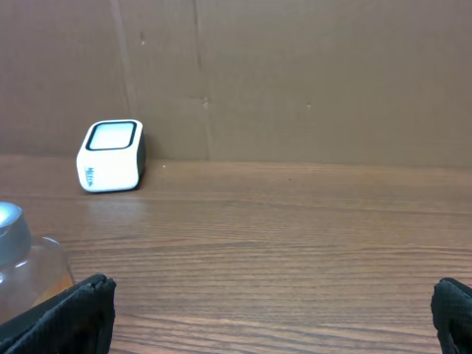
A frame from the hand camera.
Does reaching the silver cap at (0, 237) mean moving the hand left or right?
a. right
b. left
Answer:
b.
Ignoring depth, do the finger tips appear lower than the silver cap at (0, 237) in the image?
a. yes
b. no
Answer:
a.
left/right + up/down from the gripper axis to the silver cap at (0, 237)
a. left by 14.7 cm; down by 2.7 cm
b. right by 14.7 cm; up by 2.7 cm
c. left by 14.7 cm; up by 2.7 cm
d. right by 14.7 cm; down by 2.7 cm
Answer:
a.
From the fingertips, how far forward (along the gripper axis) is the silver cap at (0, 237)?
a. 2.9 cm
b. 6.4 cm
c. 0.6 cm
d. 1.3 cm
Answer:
b.
